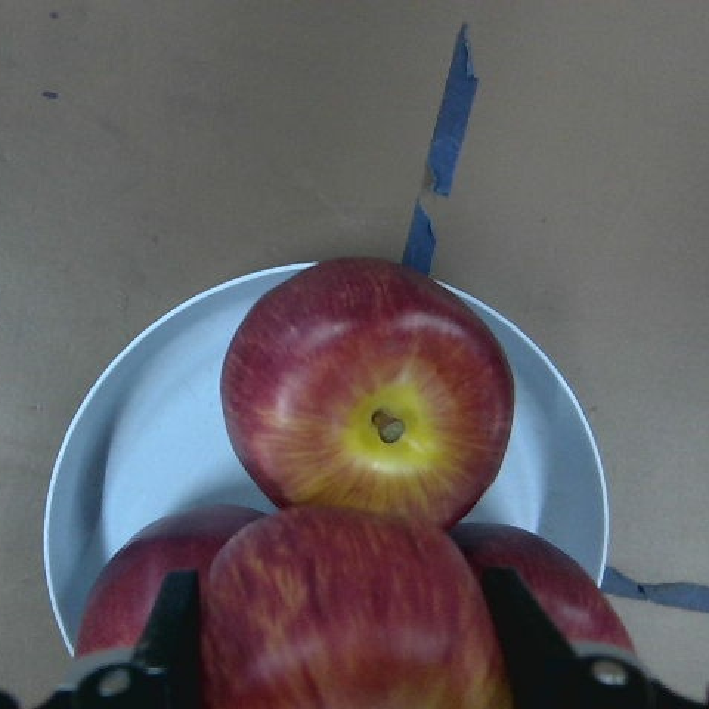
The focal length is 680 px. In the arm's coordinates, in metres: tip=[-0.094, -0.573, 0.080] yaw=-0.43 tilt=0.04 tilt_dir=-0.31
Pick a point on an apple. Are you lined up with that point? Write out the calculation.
Apple: at (368, 392)
Where the gripper would land: (315, 501)
Offset right in the picture ≈ 0.008 m
Offset up in the picture ≈ 0.050 m
Picture right, in the arm's axes = (cos(yaw), sin(yaw)) = (cos(-0.43), sin(-0.43)) = (0.909, -0.417)
Picture up, in the arm's axes = (-sin(yaw), cos(yaw)) = (0.417, 0.909)
Move = offset right * picture right + offset up * picture up = 0.008 * (0.909, -0.417) + 0.050 * (0.417, 0.909) = (0.028, 0.042) m
Target = tip + move = (-0.094, -0.573) + (0.028, 0.042) = (-0.066, -0.531) m
Length of the move = sqrt(0.028^2 + 0.042^2) = 0.050 m
Lined up (within 0.02 m)? 0.050 >= 0.02, so no
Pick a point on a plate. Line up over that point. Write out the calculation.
Plate: at (145, 454)
Where the gripper would land: (315, 501)
Offset right in the picture ≈ -0.058 m
Offset up in the picture ≈ 0.020 m
Picture right, in the arm's axes = (cos(yaw), sin(yaw)) = (cos(-0.43), sin(-0.43)) = (0.909, -0.417)
Picture up, in the arm's axes = (-sin(yaw), cos(yaw)) = (0.417, 0.909)
Move = offset right * picture right + offset up * picture up = -0.058 * (0.909, -0.417) + 0.020 * (0.417, 0.909) = (-0.044, 0.042) m
Target = tip + move = (-0.094, -0.573) + (-0.044, 0.042) = (-0.138, -0.531) m
Length of the move = sqrt((-0.044)^2 + 0.042^2) = 0.061 m
Already lined up (within 0.02 m)? 0.061 >= 0.02, so no
